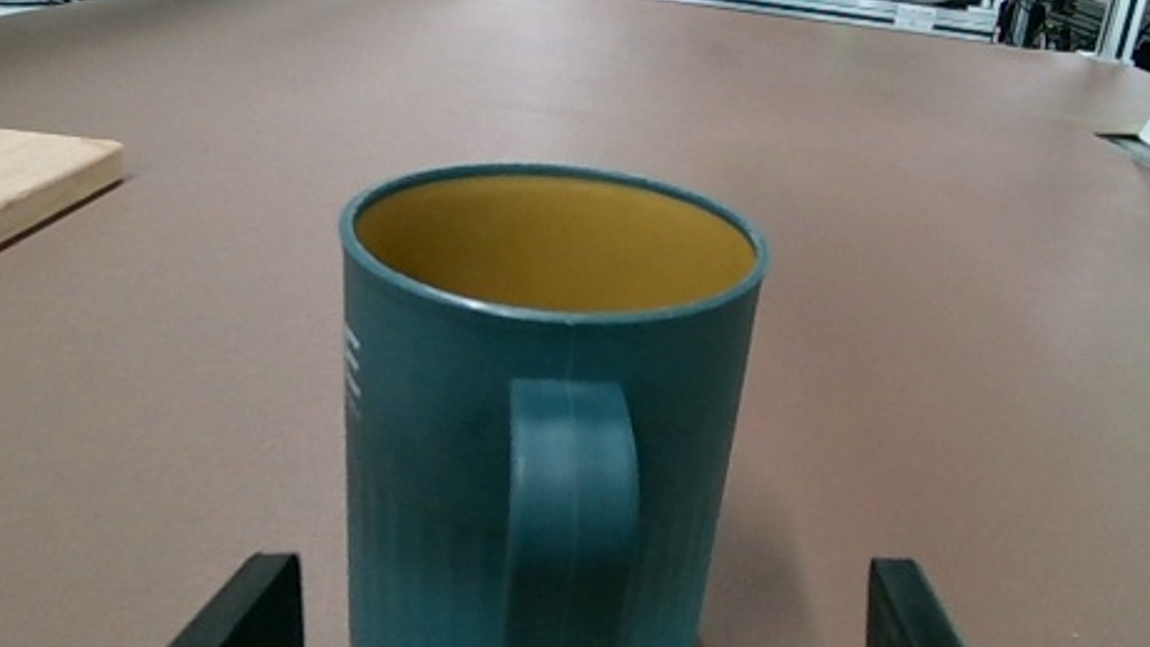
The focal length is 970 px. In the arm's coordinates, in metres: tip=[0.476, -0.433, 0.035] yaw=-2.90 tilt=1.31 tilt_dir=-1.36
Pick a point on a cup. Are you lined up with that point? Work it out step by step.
Cup: at (548, 449)
Where the gripper would land if it went straight down: (589, 574)
Gap right in the picture ~ -0.008 m
Gap up in the picture ~ -0.017 m, after correcting for the viewing angle (in raw pixels, the point is above the landing spot)
Picture right, in the arm's axes = (cos(yaw), sin(yaw)) = (cos(-2.90), sin(-2.90)) = (-0.971, -0.239)
Picture up, in the arm's axes = (-sin(yaw), cos(yaw)) = (0.239, -0.971)
Move = gap right * picture right + gap up * picture up = -0.008 * (-0.971, -0.239) + (-0.017) * (0.239, -0.971) = (0.004, 0.018) m
Target = tip + move = (0.476, -0.433) + (0.004, 0.018) = (0.480, -0.415) m
Distance to move = sqrt(0.004**2 + 0.018**2) = 0.018 m
Lined up (within 0.02 m)? 0.018 < 0.02, so yes
